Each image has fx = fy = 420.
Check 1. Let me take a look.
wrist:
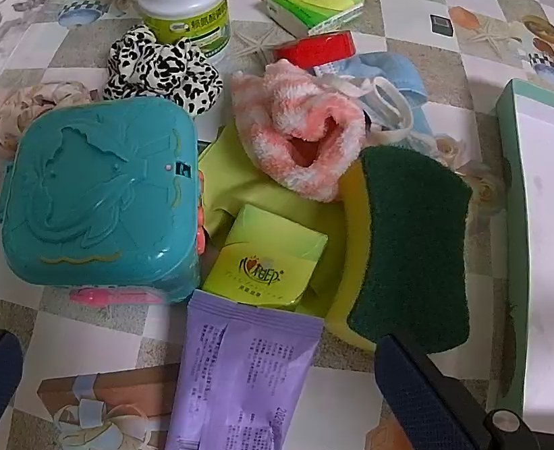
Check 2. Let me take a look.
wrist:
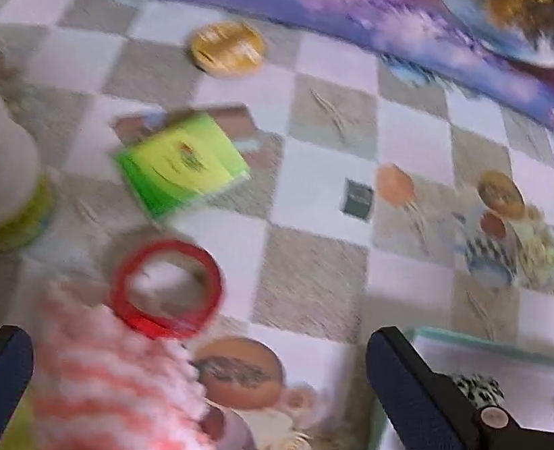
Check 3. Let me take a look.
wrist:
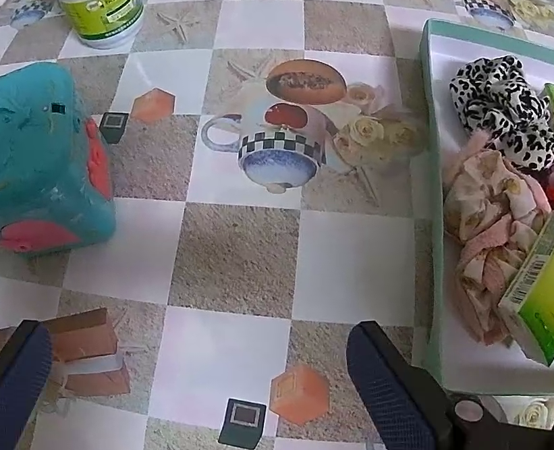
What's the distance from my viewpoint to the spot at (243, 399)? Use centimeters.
19.4
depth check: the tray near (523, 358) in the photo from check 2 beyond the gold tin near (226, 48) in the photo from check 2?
no
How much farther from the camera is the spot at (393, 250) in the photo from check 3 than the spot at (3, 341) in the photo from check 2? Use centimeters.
14.0
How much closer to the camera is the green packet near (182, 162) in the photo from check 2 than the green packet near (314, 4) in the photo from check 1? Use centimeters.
5.3
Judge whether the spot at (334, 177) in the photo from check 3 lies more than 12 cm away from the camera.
yes
